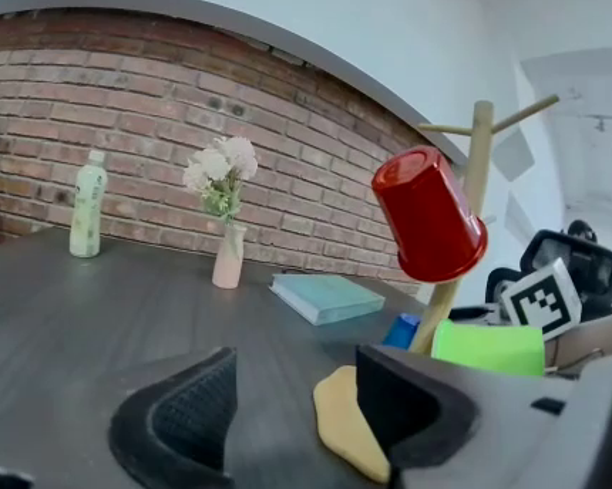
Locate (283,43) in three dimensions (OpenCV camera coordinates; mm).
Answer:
(-57, -586, 481)

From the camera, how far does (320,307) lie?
38.5cm

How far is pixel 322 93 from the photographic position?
0.64m

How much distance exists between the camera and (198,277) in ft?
1.42

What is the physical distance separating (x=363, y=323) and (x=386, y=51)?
2.762ft

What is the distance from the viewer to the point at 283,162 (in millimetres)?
648

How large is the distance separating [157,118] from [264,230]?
1.518ft

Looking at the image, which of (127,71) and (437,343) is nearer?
(437,343)

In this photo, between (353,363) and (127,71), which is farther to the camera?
(127,71)

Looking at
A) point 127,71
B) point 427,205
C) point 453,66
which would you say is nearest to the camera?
point 427,205

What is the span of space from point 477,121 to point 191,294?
464mm

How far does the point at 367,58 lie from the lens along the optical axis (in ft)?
1.76

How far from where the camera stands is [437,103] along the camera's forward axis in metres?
0.69

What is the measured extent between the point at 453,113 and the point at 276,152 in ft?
2.62

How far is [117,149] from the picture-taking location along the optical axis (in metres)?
0.44

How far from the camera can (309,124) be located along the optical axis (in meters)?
0.65

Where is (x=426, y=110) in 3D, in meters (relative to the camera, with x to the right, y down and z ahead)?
(0.461, -0.505, 0.677)

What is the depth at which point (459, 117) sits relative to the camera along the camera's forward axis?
0.77m

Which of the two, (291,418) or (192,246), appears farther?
(192,246)

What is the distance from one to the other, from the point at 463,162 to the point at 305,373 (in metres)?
1.19

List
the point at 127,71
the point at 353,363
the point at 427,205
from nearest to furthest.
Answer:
the point at 427,205, the point at 353,363, the point at 127,71

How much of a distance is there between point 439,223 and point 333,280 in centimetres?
47.2

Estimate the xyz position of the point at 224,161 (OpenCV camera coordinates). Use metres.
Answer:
(-0.128, -0.132, 0.310)
